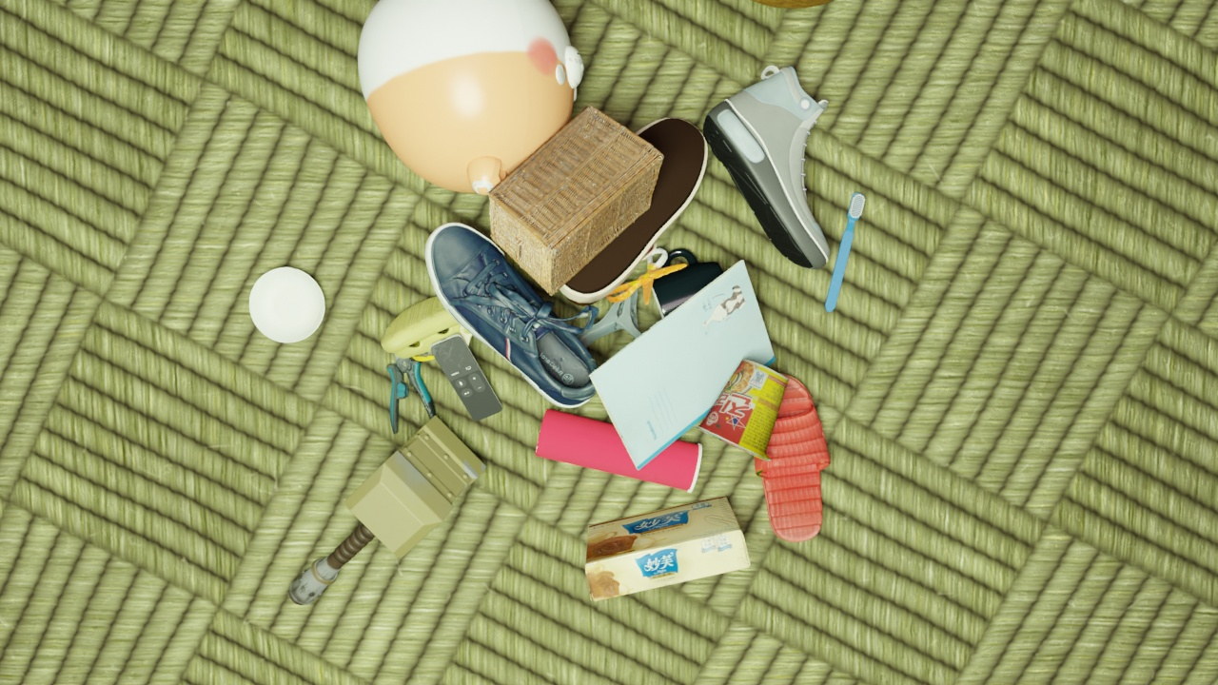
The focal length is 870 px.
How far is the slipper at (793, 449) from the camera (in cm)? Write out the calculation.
Edge pixels: (802, 383), (780, 537)
Actual size across the view ≈ 21.6 cm
Apparent size = √((802 - 780)² + (537 - 383)²) = 156 px
Distance = focal length · actual size / apparent size = 870 · 21.6 / 156 = 120.5 cm
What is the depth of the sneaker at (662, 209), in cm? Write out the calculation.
Edge pixels: (680, 119), (589, 303)
Actual size across the view ≈ 27.6 cm
Apparent size = √((680 - 589)² + (303 - 119)²) = 205 px
Distance = focal length · actual size / apparent size = 870 · 27.6 / 205 = 117.1 cm
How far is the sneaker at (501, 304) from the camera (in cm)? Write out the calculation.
Edge pixels: (425, 246), (595, 392)
Actual size across the view ≈ 28.1 cm
Apparent size = √((595 - 425)² + (392 - 246)²) = 224 px
Distance = focal length · actual size / apparent size = 870 · 28.1 / 224 = 109.1 cm
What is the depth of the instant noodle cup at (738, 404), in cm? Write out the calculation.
Edge pixels: (771, 368), (731, 444)
Actual size across the view ≈ 11.3 cm
Apparent size = √((771 - 731)² + (444 - 368)²) = 86 px
Distance = focal length · actual size / apparent size = 870 · 11.3 / 86 = 114.3 cm
